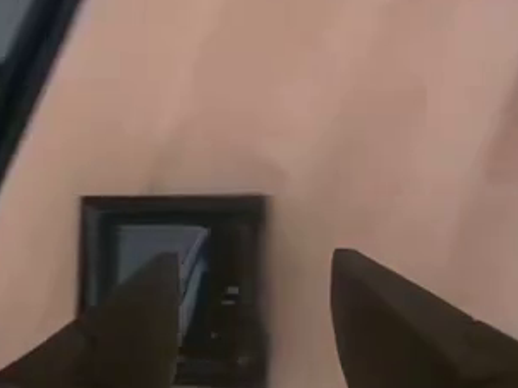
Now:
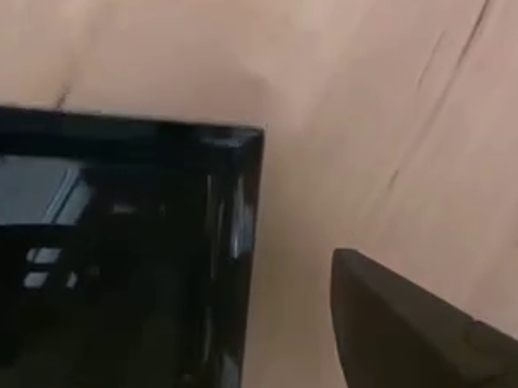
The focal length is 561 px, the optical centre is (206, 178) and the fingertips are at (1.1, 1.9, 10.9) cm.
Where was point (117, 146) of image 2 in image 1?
[186, 212]
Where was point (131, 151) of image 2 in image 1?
[194, 214]
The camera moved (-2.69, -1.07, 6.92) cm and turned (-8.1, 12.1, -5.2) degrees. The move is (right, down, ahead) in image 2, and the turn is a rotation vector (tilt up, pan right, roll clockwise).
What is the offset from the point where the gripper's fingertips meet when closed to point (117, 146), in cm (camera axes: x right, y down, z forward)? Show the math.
In image 1: (186, 212)
Lens distortion: small
Corrected for the turn = (186, 212) rotated by (8.1, -12.1, 5.2) degrees = (65, 125)
Disparity in x = 65 - 117 = -52 px
Pixels from centre = 65 - 206 = -141 px
Depth = (focal length * move right - pixels from centre * move ahead) / disparity = (561 * (-2.69) - (-141) * 6.92) / (-52) = (-1509.09 - (-975.72)) / (-52) = -533.37 / (-52) = 10.3 cm
Right of the camera = (x - centre x) * depth / focal length = (117 - 206) * 10.3 / 561 = -1.6 cm
Down from the camera = (y - centre y) * depth / focal length = (146 - 178) * 10.3 / 561 = -0.6 cm
Offset = (right, down, depth) - fingertips = (-1.6, -0.6, 10.3) - (1.1, 1.9, 10.9) = (-2.7, -2.5, -0.6) cm
Between the fingers? no
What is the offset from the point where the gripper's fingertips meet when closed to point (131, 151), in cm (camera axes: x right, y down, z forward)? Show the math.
In image 1: (194, 214)
Lens distortion: small
Corrected for the turn = (194, 214) rotated by (8.1, -12.1, 5.2) degrees = (73, 127)
Disparity in x = 73 - 131 = -58 px
Pixels from centre = 73 - 206 = -133 px
Depth = (focal length * move right - pixels from centre * move ahead) / disparity = (561 * (-2.69) - (-133) * 6.92) / (-58) = (-1509.09 - (-920.36)) / (-58) = -588.73 / (-58) = 10.2 cm
Right of the camera = (x - centre x) * depth / focal length = (131 - 206) * 10.2 / 561 = -1.4 cm
Down from the camera = (y - centre y) * depth / focal length = (151 - 178) * 10.2 / 561 = -0.5 cm
Offset = (right, down, depth) - fingertips = (-1.4, -0.5, 10.2) - (1.1, 1.9, 10.9) = (-2.5, -2.4, -0.7) cm
Between the fingers? no
